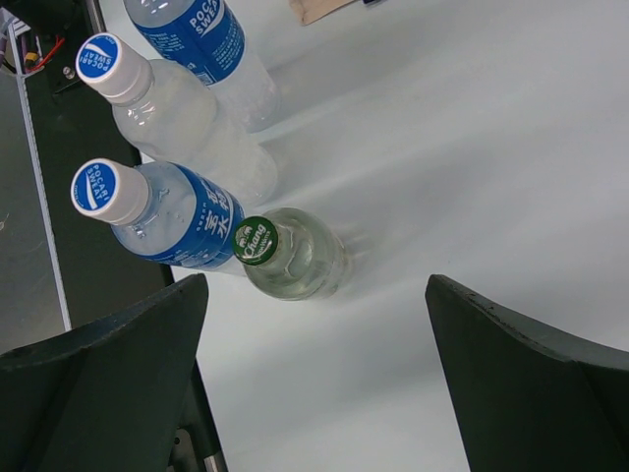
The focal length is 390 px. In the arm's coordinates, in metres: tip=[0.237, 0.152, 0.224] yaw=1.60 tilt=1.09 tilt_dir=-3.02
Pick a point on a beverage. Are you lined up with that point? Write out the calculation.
Beverage: at (173, 118)
Where the gripper would land if lowered vertically: (359, 300)
Offset right in the picture ≈ -0.099 m
Offset up in the picture ≈ 0.107 m
Picture right, in the arm's axes = (cos(yaw), sin(yaw)) = (cos(1.60), sin(1.60)) = (-0.029, 1.000)
Picture up, in the arm's axes = (-sin(yaw), cos(yaw)) = (-1.000, -0.029)
Move = offset right × picture right + offset up × picture up = -0.099 × (-0.029, 1.000) + 0.107 × (-1.000, -0.029) = (-0.104, -0.102) m
New position = tip + move = (0.237, 0.152) + (-0.104, -0.102) = (0.133, 0.050) m
Distance to move = √((-0.104)² + (-0.102)²) = 0.146 m
Lined up (within 0.02 m)? 0.146 ≥ 0.02, so no
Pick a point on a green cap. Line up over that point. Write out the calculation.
Green cap: at (257, 238)
Where the gripper would land if lowered vertically: (359, 300)
Offset right in the picture ≈ -0.040 m
Offset up in the picture ≈ 0.027 m
Picture right, in the arm's axes = (cos(yaw), sin(yaw)) = (cos(1.60), sin(1.60)) = (-0.029, 1.000)
Picture up, in the arm's axes = (-sin(yaw), cos(yaw)) = (-1.000, -0.029)
Move = offset right × picture right + offset up × picture up = -0.040 × (-0.029, 1.000) + 0.027 × (-1.000, -0.029) = (-0.026, -0.041) m
New position = tip + move = (0.237, 0.152) + (-0.026, -0.041) = (0.211, 0.111) m
Distance to move = √((-0.026)² + (-0.041)²) = 0.049 m
Lined up before moving (within 0.02 m)? 0.049 ≥ 0.02, so no
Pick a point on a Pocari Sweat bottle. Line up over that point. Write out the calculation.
Pocari Sweat bottle: at (167, 213)
Where the gripper would land if lowered vertically: (359, 300)
Offset right in the picture ≈ -0.093 m
Offset up in the picture ≈ 0.043 m
Picture right, in the arm's axes = (cos(yaw), sin(yaw)) = (cos(1.60), sin(1.60)) = (-0.029, 1.000)
Picture up, in the arm's axes = (-sin(yaw), cos(yaw)) = (-1.000, -0.029)
Move = offset right × picture right + offset up × picture up = -0.093 × (-0.029, 1.000) + 0.043 × (-1.000, -0.029) = (-0.040, -0.094) m
New position = tip + move = (0.237, 0.152) + (-0.040, -0.094) = (0.197, 0.058) m
Distance to move = √((-0.040)² + (-0.094)²) = 0.102 m
Lined up before moving (within 0.02 m)? 0.102 ≥ 0.02, so no
